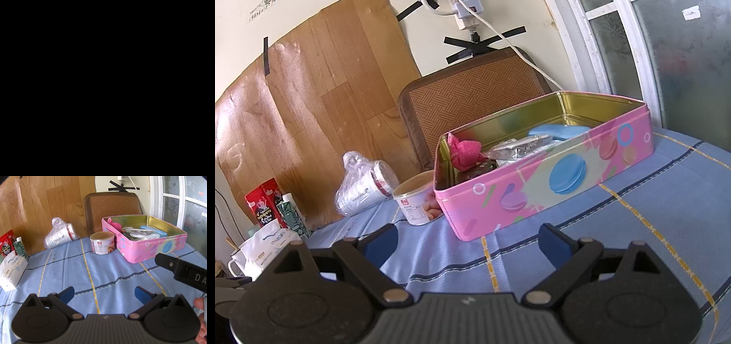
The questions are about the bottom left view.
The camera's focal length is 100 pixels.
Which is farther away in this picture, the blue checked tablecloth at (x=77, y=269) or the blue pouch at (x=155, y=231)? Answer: the blue pouch
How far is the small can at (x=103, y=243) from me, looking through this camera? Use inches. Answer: 11.6 in
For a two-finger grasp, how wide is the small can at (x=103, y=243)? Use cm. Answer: 7.7 cm
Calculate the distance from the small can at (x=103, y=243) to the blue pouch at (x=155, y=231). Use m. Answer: 0.244 m
